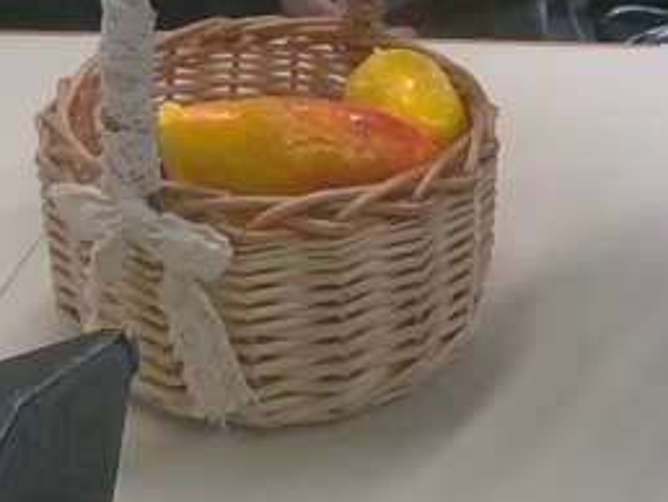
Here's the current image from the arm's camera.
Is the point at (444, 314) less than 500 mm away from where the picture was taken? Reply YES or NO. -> YES.
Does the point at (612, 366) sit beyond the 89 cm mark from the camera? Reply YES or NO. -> NO.
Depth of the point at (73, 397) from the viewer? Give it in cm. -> 8.3 cm.
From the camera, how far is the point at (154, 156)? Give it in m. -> 0.318 m.
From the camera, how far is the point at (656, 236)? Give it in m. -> 0.524 m.
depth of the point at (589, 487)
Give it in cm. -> 37.4 cm.
